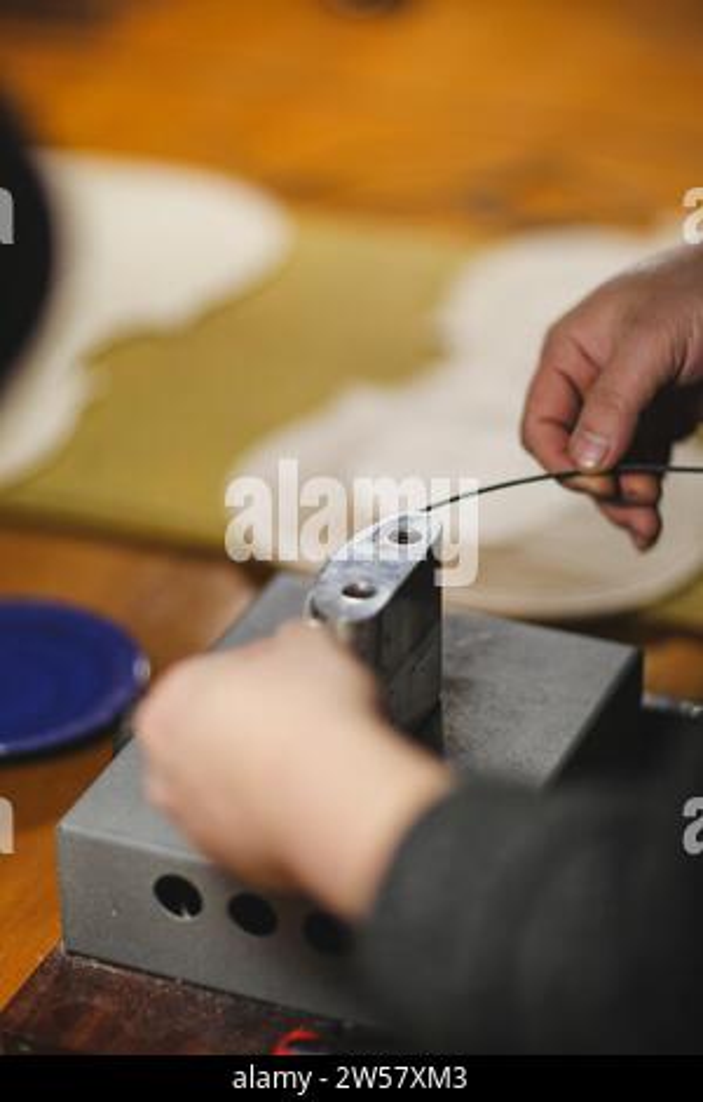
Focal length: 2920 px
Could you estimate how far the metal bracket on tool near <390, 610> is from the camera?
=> 1.094 metres.
